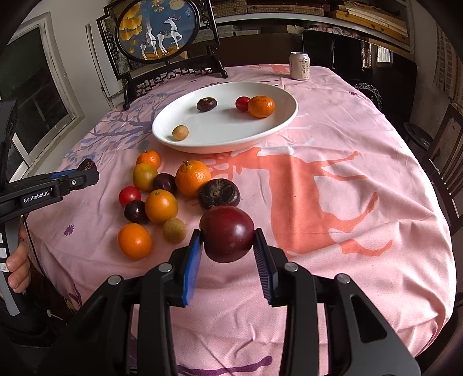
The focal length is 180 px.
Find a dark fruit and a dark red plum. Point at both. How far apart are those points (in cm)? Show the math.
Dark fruit: pixel (206, 104), depth ≈ 31.9 cm
Dark red plum: pixel (227, 233), depth ≈ 10.6 cm
Gap across the image ≈ 19.7 cm
Depth gap = 31.9 - 10.6 = 21.3 cm
Total distance = sqrt(gap across the image^2 + depth gap^2) = sqrt(19.7^2 + 21.3^2) = 29.0 cm
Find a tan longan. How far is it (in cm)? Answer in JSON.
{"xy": [180, 132], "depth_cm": 26.3}
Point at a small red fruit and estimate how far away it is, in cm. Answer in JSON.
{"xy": [242, 103], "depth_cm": 29.2}
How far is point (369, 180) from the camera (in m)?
0.166
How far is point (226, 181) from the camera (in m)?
0.183
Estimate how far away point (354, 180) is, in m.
0.176
